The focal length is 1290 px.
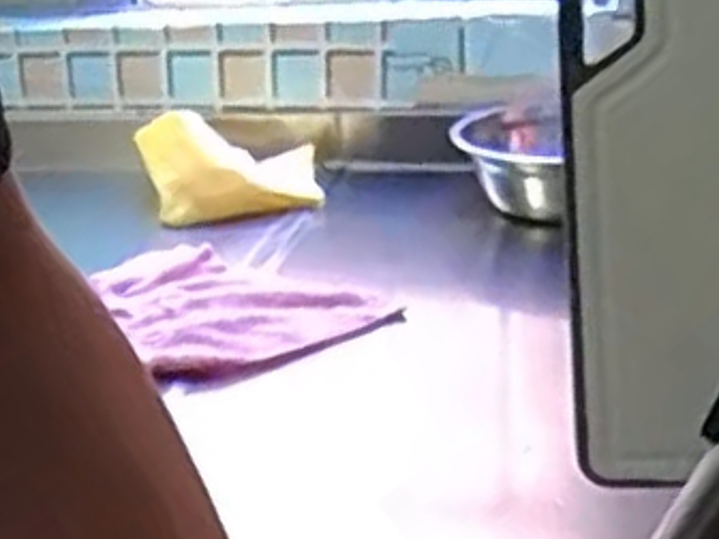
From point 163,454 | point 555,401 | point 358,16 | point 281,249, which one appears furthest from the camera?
point 555,401

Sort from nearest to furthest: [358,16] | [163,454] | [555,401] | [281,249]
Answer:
[163,454]
[281,249]
[358,16]
[555,401]

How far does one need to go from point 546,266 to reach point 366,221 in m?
0.184

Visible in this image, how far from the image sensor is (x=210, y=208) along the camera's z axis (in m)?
1.037

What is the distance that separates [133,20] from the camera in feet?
3.857

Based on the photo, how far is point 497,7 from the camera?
111.7 cm

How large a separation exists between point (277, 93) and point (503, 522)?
0.575 meters

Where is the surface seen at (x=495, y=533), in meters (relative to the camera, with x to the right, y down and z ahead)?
(0.152, 0.297, 1.452)

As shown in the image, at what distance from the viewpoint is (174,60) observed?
118.4 cm

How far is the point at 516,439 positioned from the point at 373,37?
507 mm

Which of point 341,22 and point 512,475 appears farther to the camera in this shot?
point 512,475

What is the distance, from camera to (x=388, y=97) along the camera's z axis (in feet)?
3.754

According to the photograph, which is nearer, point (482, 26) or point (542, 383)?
point (482, 26)

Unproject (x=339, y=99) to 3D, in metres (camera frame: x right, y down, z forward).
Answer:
(-0.019, -0.150, 1.161)

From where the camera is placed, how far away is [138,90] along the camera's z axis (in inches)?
47.11

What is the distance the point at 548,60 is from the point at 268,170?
9.70 inches

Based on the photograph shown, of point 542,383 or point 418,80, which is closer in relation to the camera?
point 418,80

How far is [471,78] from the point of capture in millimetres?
1117

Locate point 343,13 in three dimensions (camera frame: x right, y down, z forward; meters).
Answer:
(-0.016, -0.221, 1.147)

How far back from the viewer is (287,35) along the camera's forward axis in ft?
3.814

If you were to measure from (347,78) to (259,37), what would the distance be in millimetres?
88

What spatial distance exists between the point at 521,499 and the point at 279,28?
1.975ft

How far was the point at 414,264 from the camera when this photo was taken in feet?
3.684
